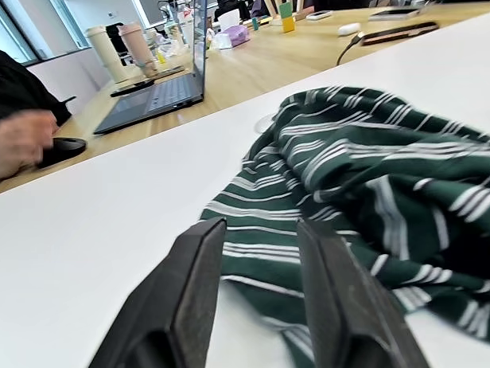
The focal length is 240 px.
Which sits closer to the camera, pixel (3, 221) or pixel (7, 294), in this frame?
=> pixel (7, 294)
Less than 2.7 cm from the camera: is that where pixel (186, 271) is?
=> no
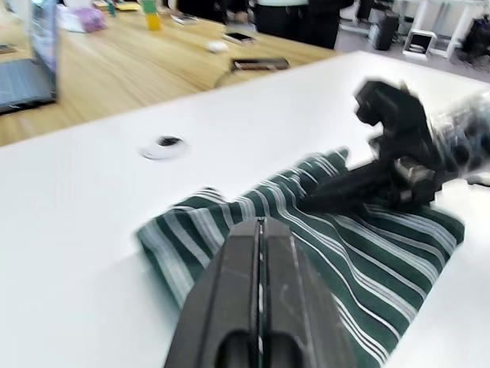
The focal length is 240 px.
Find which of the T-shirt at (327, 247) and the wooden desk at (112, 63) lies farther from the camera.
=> the wooden desk
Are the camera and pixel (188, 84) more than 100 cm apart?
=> no
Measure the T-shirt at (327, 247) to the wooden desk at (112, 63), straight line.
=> 60.5 cm
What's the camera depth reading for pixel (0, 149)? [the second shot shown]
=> 29.5 cm
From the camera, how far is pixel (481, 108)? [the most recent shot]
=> 18.8 cm
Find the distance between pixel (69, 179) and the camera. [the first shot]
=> 34.6 cm
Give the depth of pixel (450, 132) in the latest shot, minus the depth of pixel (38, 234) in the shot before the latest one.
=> -5.6 cm
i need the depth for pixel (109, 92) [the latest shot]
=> 43.8 cm
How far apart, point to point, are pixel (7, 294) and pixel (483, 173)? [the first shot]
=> 33.8 cm
